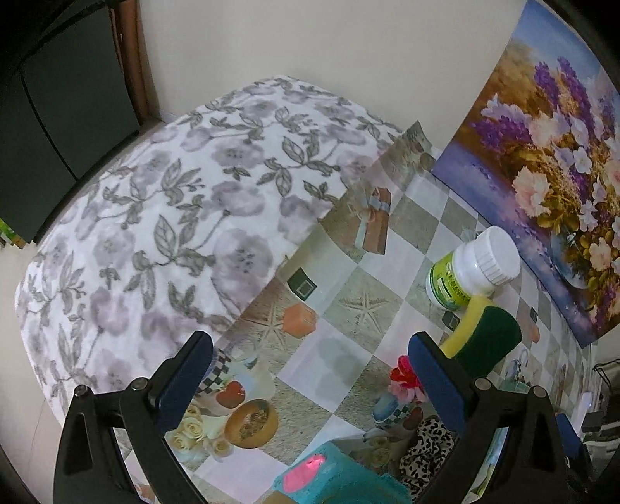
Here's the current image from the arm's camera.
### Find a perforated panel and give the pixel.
I can't tell, because I don't see any perforated panel.

### Can you see a checked oilcloth? Reply YES or NO.
YES

